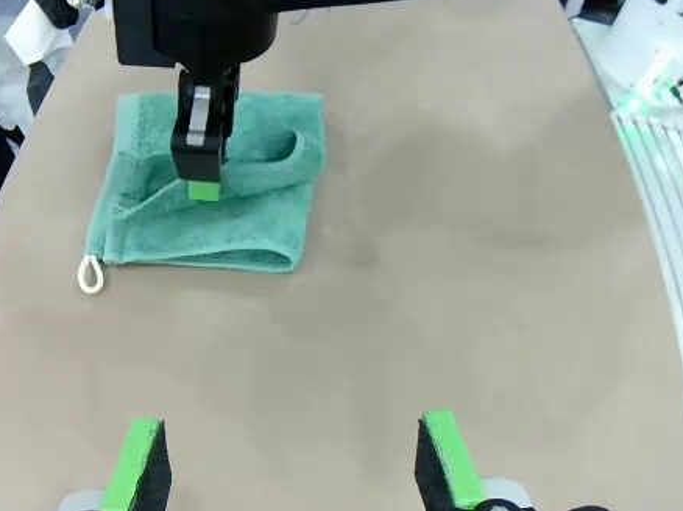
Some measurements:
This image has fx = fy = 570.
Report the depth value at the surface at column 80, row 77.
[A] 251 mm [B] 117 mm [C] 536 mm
C
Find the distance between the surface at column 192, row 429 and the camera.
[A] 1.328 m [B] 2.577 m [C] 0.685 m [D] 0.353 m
D
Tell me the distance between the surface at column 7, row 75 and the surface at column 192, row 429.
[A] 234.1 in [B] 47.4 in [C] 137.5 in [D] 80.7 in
B
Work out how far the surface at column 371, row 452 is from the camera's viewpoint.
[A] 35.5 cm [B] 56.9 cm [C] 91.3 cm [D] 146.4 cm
A
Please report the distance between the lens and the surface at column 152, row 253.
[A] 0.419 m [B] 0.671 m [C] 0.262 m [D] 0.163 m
A
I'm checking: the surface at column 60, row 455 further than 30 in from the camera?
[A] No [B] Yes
A
